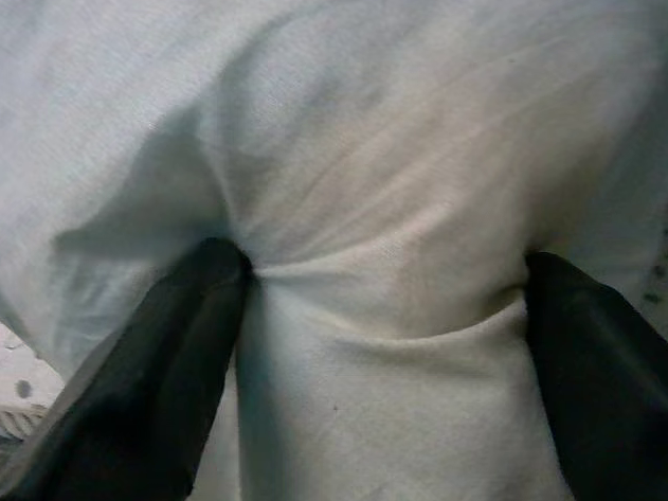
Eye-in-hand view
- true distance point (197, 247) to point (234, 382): 3.3cm
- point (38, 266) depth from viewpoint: 8.6cm
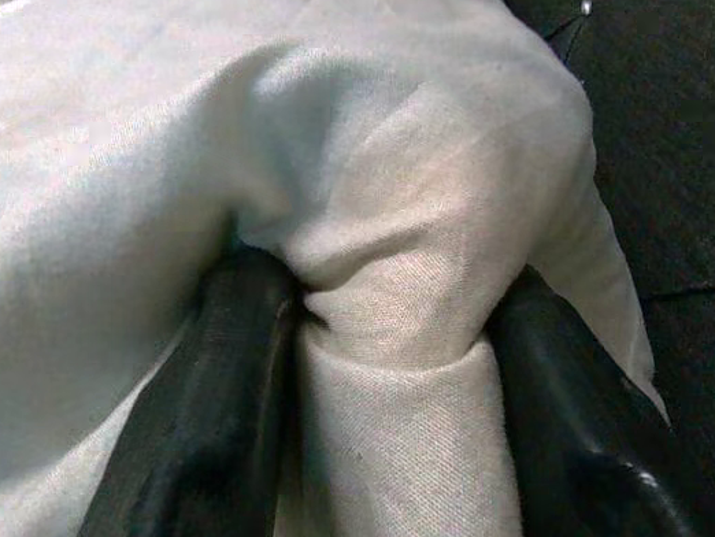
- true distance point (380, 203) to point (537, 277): 2.4cm
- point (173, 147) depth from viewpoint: 7.3cm
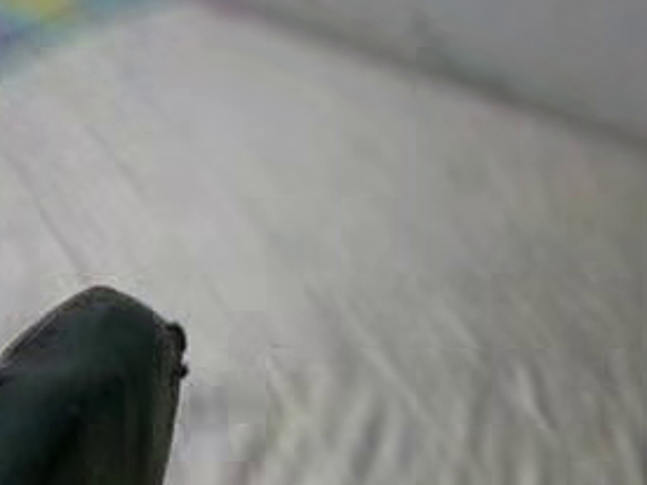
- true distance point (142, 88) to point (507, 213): 44.3cm
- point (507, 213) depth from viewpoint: 108.8cm
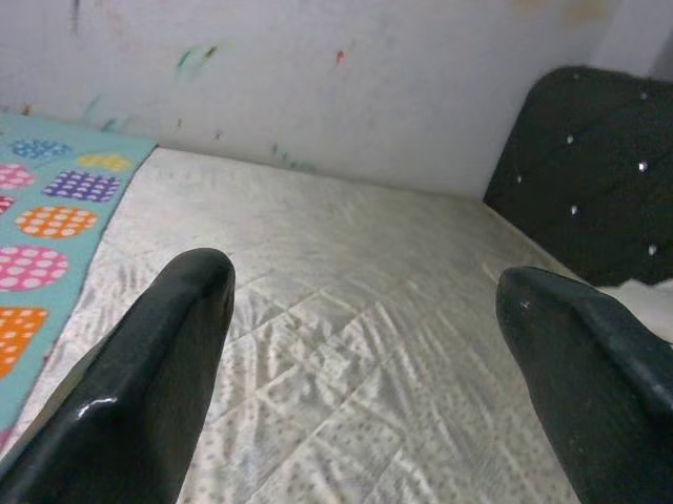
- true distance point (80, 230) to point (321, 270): 47.1cm
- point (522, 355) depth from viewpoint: 9.1cm
